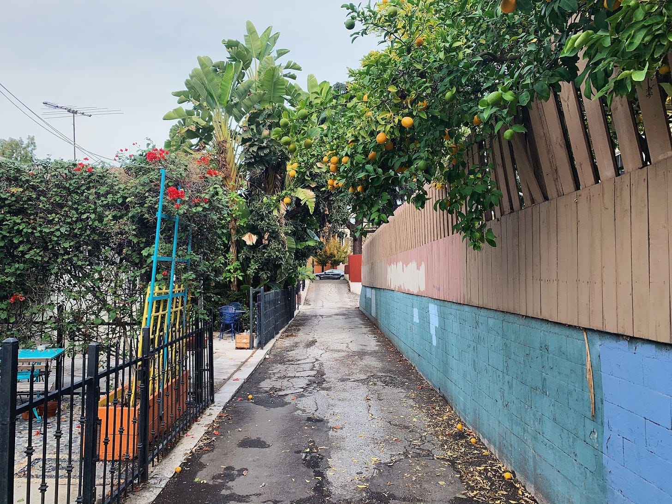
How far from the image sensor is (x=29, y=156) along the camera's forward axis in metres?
7.36

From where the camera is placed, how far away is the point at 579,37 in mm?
2027

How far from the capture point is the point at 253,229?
15.9m

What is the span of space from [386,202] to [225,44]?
1471 cm

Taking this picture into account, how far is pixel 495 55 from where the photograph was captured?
140 inches

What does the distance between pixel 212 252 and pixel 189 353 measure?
71.3 inches

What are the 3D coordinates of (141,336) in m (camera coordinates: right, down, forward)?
(-2.47, 1.07, 6.23)

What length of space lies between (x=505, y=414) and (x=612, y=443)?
76.0 inches

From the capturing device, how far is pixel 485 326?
557cm

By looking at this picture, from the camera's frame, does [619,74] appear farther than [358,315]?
No

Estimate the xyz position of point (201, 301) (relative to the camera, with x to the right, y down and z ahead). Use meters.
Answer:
(-2.21, 0.81, 8.09)

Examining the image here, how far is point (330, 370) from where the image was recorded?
32.9ft

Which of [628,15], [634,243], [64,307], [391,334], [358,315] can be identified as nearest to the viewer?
[628,15]

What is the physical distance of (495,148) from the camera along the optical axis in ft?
16.5

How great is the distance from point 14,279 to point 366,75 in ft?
18.9

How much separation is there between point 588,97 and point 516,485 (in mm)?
3578

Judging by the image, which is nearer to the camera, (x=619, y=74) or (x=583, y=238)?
(x=619, y=74)

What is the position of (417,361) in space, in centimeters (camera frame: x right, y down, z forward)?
(162, 217, 978)

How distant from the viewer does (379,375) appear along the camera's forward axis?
31.1 ft

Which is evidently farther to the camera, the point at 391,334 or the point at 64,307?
the point at 391,334

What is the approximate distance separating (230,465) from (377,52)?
419cm

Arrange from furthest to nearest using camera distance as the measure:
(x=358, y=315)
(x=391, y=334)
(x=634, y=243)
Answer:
(x=358, y=315)
(x=391, y=334)
(x=634, y=243)

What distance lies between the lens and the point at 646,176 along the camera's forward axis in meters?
2.66
